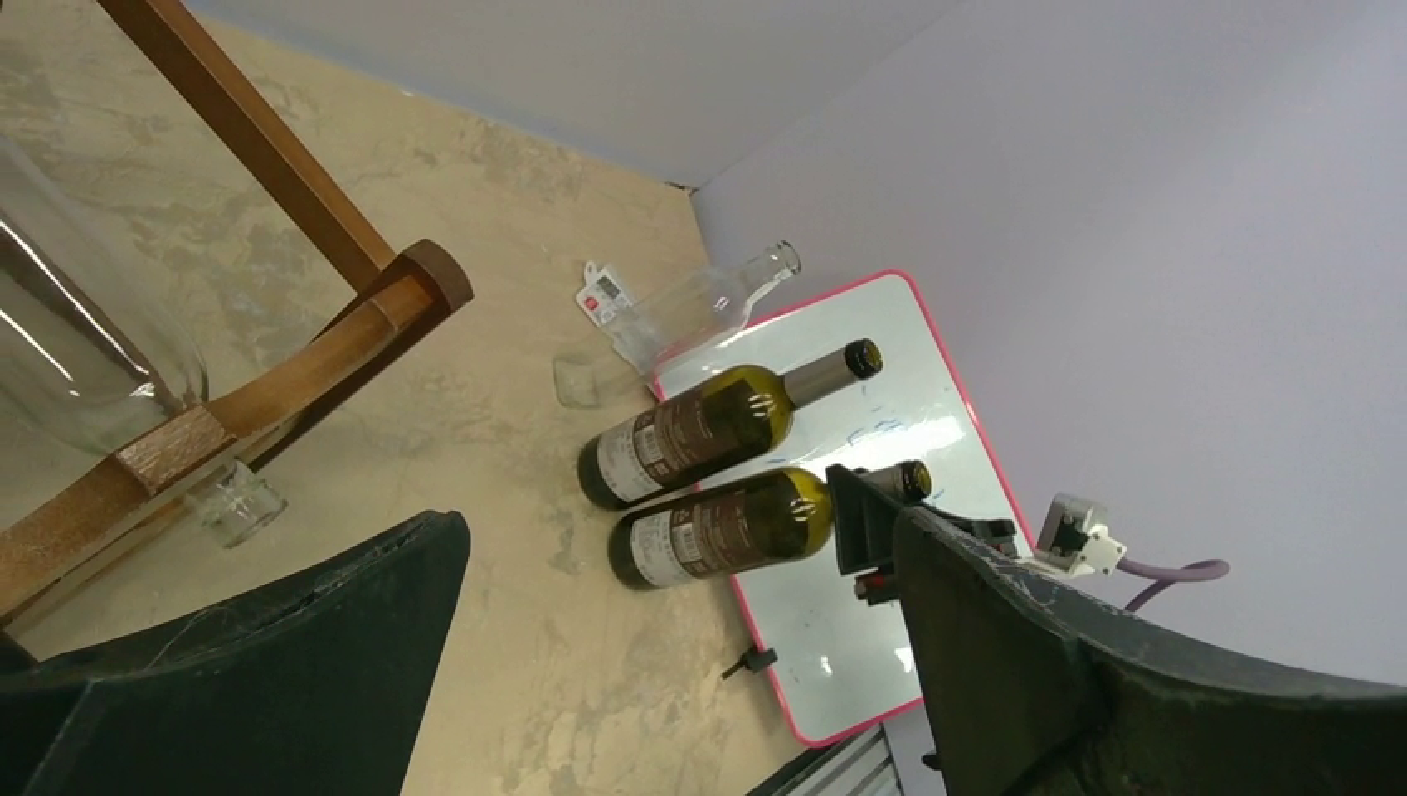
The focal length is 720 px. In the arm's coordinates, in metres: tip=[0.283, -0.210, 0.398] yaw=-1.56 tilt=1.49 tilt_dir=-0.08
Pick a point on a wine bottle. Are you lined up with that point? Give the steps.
Wine bottle: pixel (720, 423)
Spot straight below the gripper: (150, 749)
Error right in the picture ~ 0.244 m
Error up in the picture ~ 0.238 m
Picture right, in the arm's axes = (cos(yaw), sin(yaw)) = (cos(-1.56), sin(-1.56)) = (0.011, -1.000)
Picture up, in the arm's axes = (-sin(yaw), cos(yaw)) = (1.000, 0.011)
Move = error right * picture right + error up * picture up = 0.244 * (0.011, -1.000) + 0.238 * (1.000, 0.011) = (0.241, -0.241) m
Target = tip + move = (0.283, -0.210) + (0.241, -0.241) = (0.524, -0.451) m
Length of the move = sqrt(0.241**2 + (-0.241)**2) = 0.341 m
Lined up (within 0.02 m)? 0.341 >= 0.02, so no
